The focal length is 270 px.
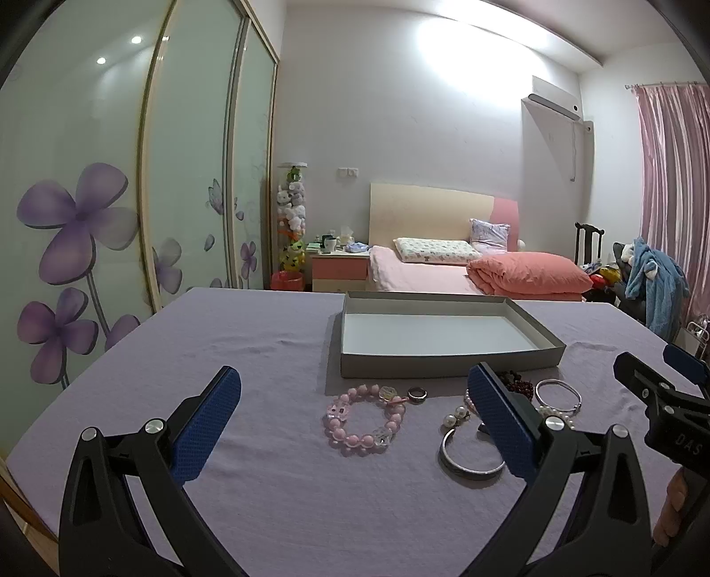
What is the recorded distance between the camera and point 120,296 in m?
0.59

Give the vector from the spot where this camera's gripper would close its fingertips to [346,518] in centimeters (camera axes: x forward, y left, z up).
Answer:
(0.9, 0.5, -12.4)

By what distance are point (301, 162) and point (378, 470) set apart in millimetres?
2357

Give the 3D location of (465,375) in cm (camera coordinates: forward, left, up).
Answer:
(30.3, -13.6, -10.7)

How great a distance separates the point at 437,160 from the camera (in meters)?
2.16

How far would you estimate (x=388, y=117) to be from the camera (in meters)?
2.04

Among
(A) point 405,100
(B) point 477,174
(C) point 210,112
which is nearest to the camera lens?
(C) point 210,112

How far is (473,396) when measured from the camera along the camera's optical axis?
9.8 centimetres

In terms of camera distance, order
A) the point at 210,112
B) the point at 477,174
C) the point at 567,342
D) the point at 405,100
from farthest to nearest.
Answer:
the point at 477,174, the point at 405,100, the point at 210,112, the point at 567,342

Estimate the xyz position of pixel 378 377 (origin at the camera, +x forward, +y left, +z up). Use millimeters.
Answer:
(300, -27, -101)

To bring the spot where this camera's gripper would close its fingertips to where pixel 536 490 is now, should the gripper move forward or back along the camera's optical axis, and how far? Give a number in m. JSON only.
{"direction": "back", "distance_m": 0.092}

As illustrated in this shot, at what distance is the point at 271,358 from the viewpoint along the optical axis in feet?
1.07

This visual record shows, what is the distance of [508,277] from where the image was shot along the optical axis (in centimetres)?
122.3

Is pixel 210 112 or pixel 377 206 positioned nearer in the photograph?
pixel 210 112

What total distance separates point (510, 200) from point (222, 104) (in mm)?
2477

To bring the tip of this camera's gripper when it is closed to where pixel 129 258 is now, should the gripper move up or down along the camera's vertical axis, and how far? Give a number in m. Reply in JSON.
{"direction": "up", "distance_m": 0.128}

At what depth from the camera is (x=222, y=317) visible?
42.1 centimetres

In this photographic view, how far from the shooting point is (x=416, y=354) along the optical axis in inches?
13.82

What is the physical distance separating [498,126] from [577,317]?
2.44 meters

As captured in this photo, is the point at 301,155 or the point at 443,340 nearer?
the point at 443,340

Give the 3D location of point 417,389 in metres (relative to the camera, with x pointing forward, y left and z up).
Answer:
(0.282, -0.069, -0.111)

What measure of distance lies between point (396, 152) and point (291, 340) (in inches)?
86.97

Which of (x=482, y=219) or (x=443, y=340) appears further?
(x=482, y=219)

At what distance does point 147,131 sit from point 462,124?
7.976 ft

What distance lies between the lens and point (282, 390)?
0.27 meters

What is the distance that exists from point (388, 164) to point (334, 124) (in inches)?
23.42

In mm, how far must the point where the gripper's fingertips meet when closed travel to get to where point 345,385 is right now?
174
